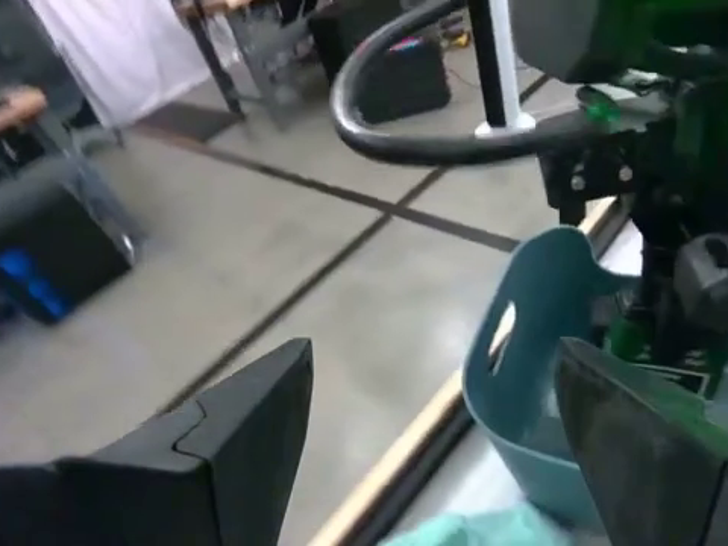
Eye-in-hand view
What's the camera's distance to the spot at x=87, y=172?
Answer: 2.539 m
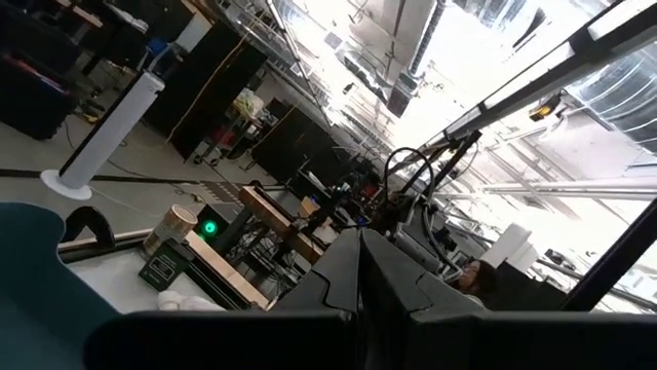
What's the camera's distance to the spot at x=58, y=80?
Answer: 2.366 m
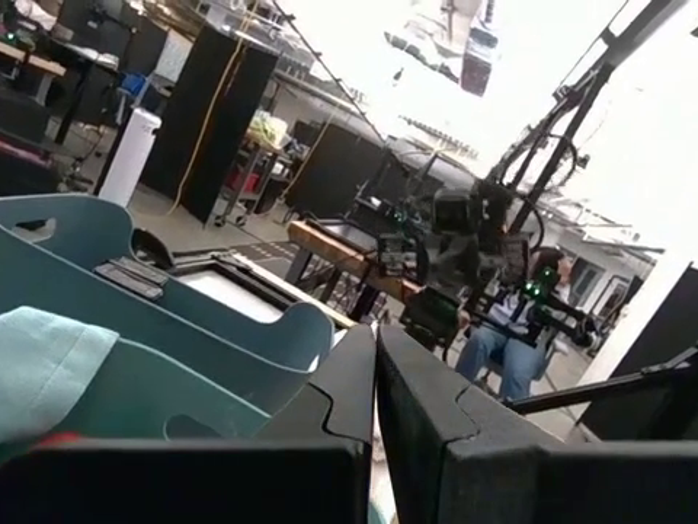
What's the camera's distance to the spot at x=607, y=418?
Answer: 3.058 m
